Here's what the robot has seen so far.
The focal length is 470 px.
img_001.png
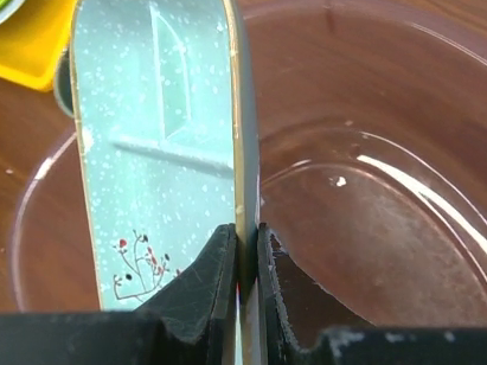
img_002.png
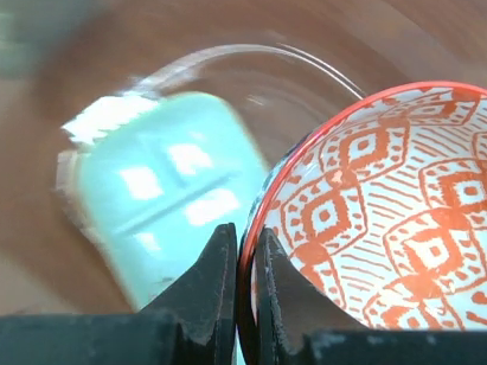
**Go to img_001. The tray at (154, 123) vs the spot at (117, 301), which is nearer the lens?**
The tray at (154, 123)

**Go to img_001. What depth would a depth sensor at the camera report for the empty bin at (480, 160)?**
Approximately 32.4 centimeters

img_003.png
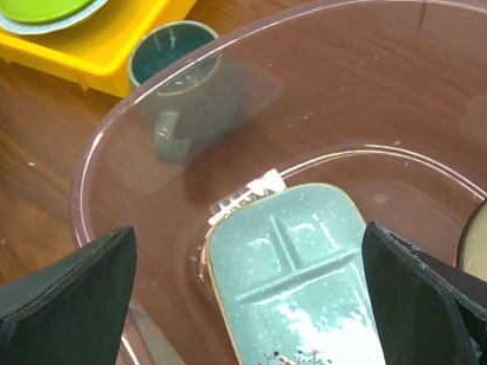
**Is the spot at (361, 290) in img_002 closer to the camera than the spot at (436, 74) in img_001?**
Yes

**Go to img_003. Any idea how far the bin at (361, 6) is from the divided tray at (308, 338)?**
Approximately 25.3 centimeters

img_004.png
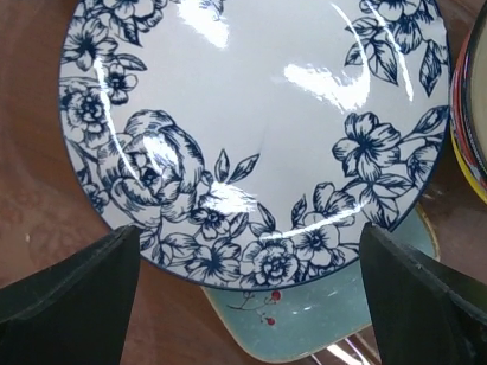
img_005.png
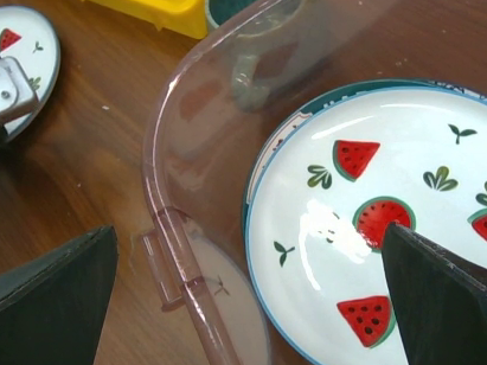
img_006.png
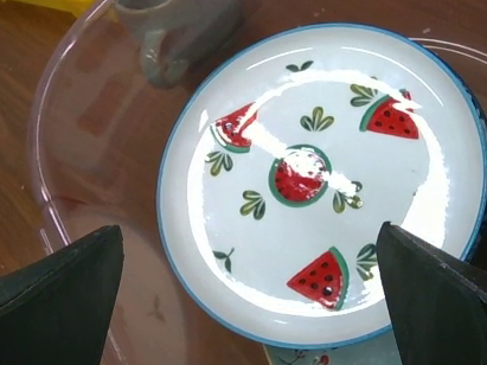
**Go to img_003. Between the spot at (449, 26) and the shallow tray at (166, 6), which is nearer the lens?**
The spot at (449, 26)

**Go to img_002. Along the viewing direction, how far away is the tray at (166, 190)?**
Approximately 36.8 centimeters

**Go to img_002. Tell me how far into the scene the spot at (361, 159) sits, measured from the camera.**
Approximately 17.5 centimeters

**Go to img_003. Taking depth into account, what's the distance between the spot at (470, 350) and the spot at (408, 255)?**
Approximately 3.7 centimeters

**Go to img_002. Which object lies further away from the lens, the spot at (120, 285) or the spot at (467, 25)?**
The spot at (467, 25)

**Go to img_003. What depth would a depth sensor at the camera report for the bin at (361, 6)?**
Approximately 32.7 centimeters

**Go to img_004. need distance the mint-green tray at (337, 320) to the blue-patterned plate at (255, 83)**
Approximately 14.8 centimeters

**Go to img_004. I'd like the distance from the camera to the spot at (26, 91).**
Approximately 33.6 centimeters

